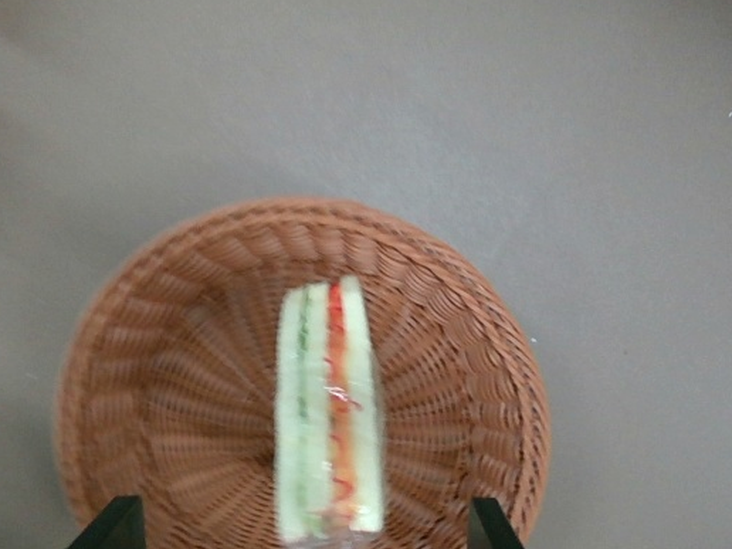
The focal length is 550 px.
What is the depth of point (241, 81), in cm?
34.3
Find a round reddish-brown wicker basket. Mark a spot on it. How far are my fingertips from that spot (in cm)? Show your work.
Where the fingertips would meet: pixel (310, 505), depth ~ 16.3 cm
Round reddish-brown wicker basket: pixel (166, 396), depth ~ 36.3 cm
Ahead = object depth - fingertip depth = 36.3 - 16.3 = 20.0 cm
Right of the fingertips ~ -11.0 cm
Down from the fingertips ~ -0.8 cm
Distance = sqrt(ahead**2 + right**2 + down**2) = sqrt(20.0**2 + (-11.0)**2 + (-0.8)**2) = 22.8 cm
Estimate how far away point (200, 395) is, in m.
0.362
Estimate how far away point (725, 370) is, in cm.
36.4
